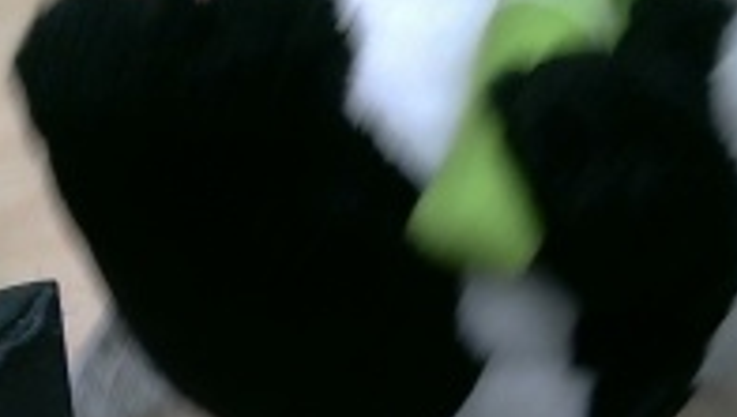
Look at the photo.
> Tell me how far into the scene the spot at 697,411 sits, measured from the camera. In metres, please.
I'd say 0.160 metres.
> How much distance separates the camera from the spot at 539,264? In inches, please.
About 4.7 inches from the camera.
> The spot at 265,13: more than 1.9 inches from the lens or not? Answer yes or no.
yes
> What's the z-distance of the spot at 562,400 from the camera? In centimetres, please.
About 13.4 centimetres from the camera.
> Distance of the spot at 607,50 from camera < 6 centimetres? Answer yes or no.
no
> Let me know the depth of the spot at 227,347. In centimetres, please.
Close to 12.6 centimetres.
